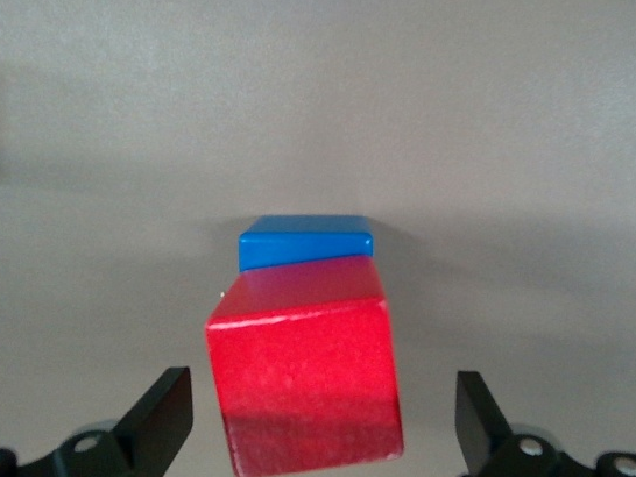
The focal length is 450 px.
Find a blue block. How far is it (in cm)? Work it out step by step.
Location: (306, 243)
Edges: (238, 246), (370, 230)
Size in pixels = sqrt((370 - 238)**2 + (246 - 230)**2) = 133 px
Actual size ~ 5.0 cm
Distance from the camera = focal length * actual size / size in pixels = 450 * 5.0 / 133 = 16.9 cm
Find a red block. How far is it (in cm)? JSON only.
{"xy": [306, 369], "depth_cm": 11.8}
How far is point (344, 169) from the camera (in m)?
0.210
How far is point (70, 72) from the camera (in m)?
0.202
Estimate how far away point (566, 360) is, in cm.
22.7
